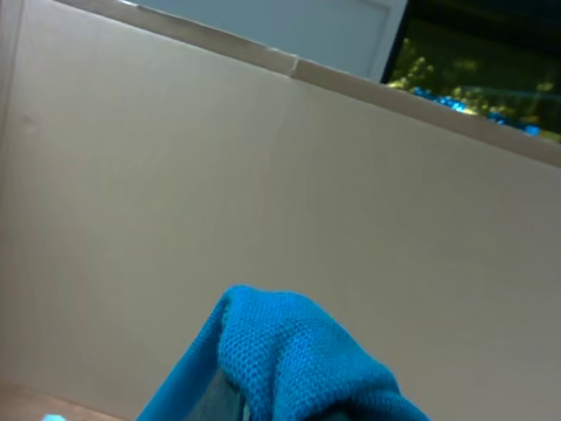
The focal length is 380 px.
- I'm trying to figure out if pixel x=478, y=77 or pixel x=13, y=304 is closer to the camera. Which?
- Between pixel x=13, y=304 and pixel x=478, y=77, the nearer to the camera turns out to be pixel x=13, y=304.
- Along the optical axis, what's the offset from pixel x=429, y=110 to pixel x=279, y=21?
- Depth-wise, pixel x=279, y=21 exceeds pixel x=429, y=110 by 86.3 cm.
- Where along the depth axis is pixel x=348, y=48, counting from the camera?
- The camera sees pixel x=348, y=48 at a depth of 148.8 cm.
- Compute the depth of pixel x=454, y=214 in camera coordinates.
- The picture puts pixel x=454, y=214 at a depth of 64.9 cm.
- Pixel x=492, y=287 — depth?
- Judging by eye, pixel x=492, y=287 is 67.3 cm from the camera.
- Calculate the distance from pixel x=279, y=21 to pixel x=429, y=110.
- The distance from pixel x=279, y=21 to pixel x=429, y=110 is 106.5 cm.
